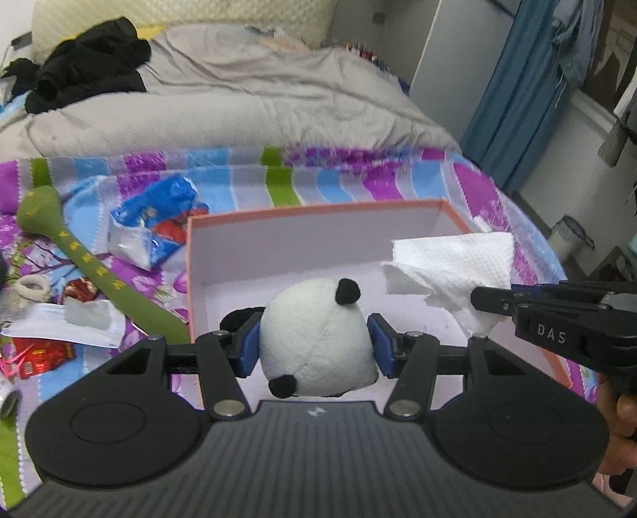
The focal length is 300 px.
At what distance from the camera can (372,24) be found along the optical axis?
1.611m

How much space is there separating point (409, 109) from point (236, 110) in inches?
23.40

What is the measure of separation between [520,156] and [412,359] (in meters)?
2.337

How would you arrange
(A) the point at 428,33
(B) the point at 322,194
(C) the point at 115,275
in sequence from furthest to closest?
(A) the point at 428,33, (B) the point at 322,194, (C) the point at 115,275

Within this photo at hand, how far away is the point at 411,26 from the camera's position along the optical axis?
1433 millimetres

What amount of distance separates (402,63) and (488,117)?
0.858 metres

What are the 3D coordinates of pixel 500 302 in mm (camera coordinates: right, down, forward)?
(120, 34, 168)

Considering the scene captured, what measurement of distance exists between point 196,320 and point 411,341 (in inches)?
8.26

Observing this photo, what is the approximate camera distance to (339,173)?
554 mm

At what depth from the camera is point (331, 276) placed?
425mm

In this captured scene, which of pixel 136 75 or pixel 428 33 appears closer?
pixel 136 75

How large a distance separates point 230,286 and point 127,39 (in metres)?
0.958

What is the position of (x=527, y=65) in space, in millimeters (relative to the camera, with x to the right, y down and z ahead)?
(1528, -1339, 1445)

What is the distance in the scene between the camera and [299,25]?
4.782 feet

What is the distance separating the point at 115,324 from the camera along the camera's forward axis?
0.303 metres

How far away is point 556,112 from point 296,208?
214.9 cm

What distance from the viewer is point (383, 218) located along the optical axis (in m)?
0.396

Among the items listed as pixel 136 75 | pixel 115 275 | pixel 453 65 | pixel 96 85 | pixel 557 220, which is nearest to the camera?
pixel 115 275

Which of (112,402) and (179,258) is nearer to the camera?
(112,402)

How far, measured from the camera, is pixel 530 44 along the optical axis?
1326mm

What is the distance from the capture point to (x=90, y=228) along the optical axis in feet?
1.275

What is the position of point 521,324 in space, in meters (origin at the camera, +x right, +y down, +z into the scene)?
(0.120, 0.044, 0.142)

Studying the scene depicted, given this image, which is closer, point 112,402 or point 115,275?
point 112,402
